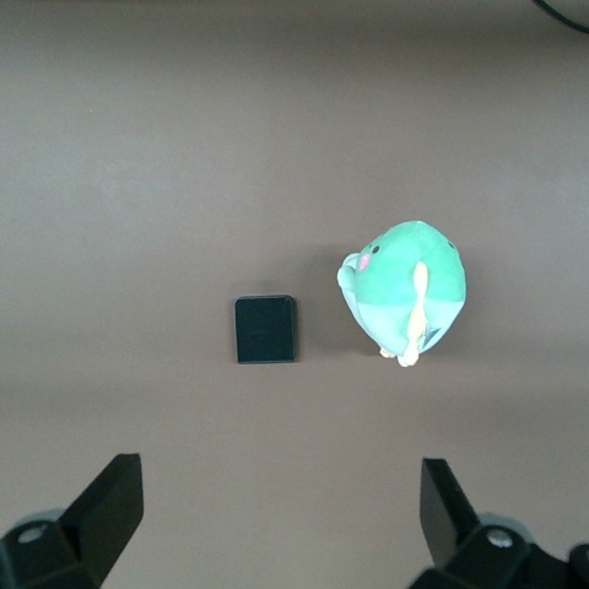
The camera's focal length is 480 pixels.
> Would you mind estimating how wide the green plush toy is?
11.2 cm
